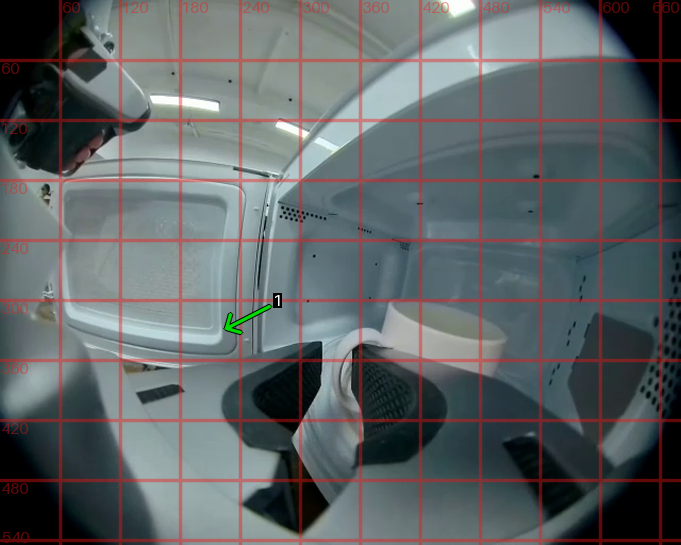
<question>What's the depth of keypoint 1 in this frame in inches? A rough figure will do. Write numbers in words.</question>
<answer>six inches</answer>
